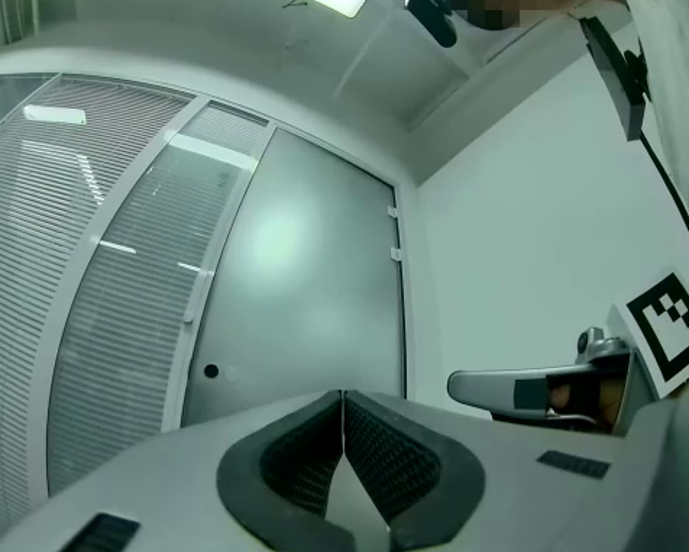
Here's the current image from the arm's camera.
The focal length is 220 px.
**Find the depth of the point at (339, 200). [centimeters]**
110.2cm

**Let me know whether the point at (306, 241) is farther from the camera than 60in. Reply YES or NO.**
NO

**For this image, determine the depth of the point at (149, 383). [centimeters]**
45.1cm

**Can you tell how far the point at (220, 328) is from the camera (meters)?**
0.627m

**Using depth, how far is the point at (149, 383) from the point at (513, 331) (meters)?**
1.311m

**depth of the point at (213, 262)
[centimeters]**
67.6cm

